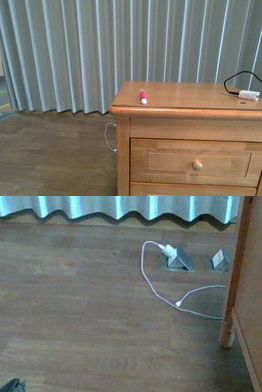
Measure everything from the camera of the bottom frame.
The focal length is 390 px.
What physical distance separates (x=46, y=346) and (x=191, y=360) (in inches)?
14.70

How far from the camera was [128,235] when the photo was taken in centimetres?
168.1

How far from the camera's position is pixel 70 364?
3.125 feet

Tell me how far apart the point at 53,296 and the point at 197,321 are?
1.488 ft

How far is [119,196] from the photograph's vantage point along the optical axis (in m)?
1.695

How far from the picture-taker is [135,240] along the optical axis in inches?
64.10

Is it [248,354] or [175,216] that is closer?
[248,354]

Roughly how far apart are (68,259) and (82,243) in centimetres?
15.6

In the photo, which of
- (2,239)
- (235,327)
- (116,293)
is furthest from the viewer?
(2,239)

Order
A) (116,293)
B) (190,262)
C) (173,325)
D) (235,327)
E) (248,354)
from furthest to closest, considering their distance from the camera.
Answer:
(190,262) > (116,293) > (173,325) > (235,327) > (248,354)

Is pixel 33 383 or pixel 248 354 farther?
pixel 33 383

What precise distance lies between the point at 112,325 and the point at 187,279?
372 mm

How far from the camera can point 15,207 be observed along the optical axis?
5.840ft

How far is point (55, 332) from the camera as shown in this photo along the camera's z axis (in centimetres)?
106.6

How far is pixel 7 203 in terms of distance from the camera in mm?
1765

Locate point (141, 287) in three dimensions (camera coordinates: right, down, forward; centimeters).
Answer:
(3.6, -2.0, 128.6)

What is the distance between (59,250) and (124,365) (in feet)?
2.400

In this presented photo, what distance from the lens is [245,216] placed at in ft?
2.572

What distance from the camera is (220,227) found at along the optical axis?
175.3 centimetres

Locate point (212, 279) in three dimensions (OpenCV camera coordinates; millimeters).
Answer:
(280, -48, 1337)

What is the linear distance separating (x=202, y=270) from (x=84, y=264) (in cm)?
42.5

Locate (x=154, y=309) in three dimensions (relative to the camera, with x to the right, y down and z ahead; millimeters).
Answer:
(71, 46, 1170)

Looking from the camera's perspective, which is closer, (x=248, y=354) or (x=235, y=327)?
(x=248, y=354)
